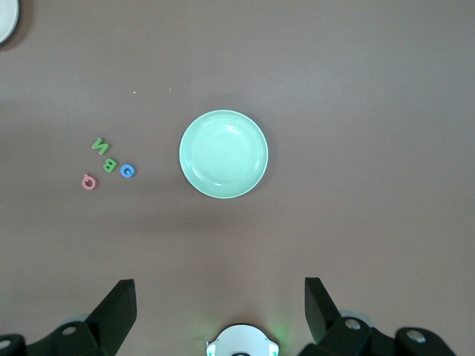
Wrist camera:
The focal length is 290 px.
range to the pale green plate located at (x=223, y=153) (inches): 26.1
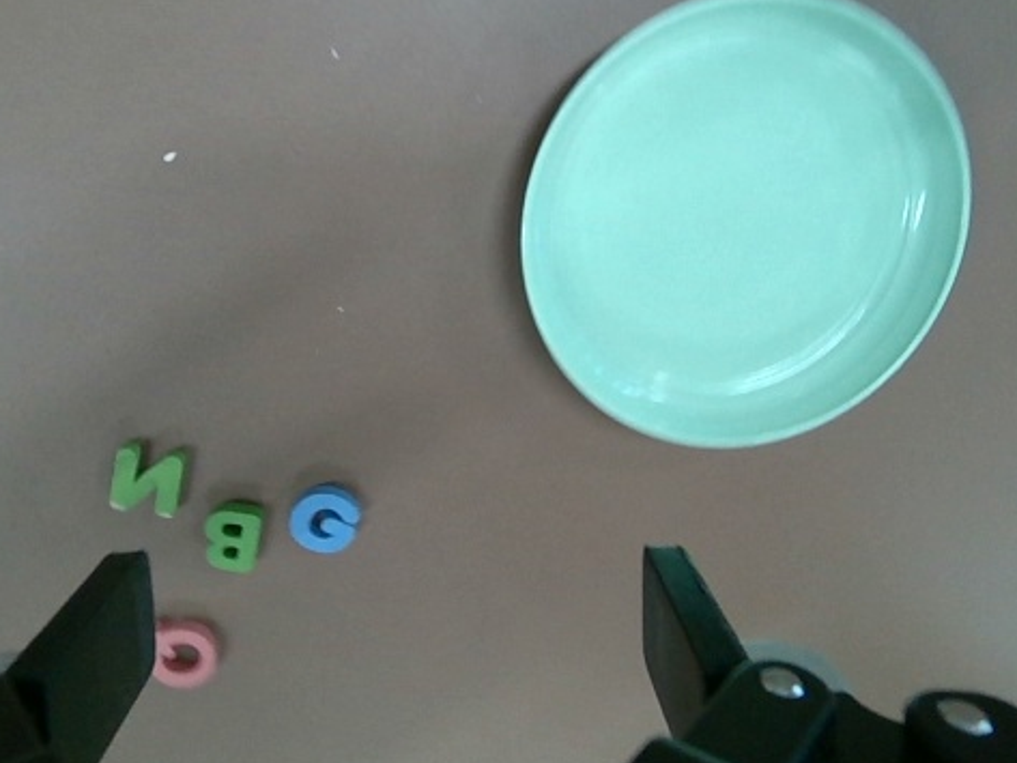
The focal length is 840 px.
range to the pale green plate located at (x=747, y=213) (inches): 14.7
